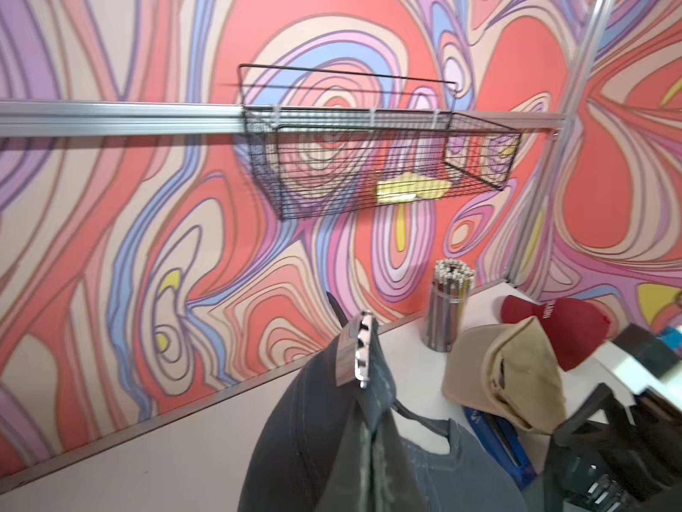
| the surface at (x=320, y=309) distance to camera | 25 inches |
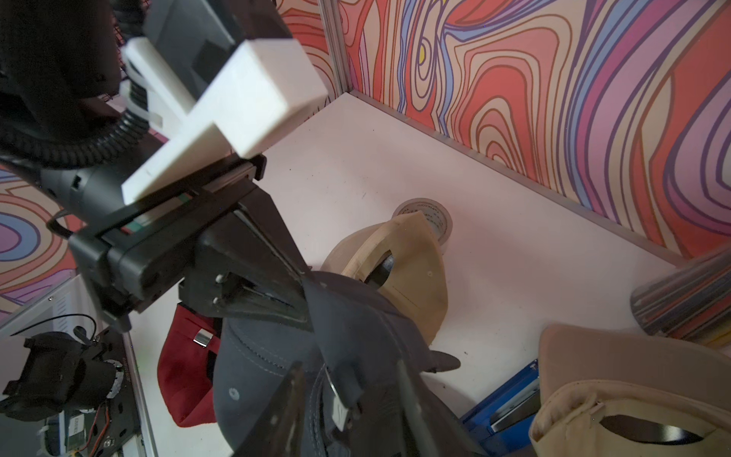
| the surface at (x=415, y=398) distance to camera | 3 inches |
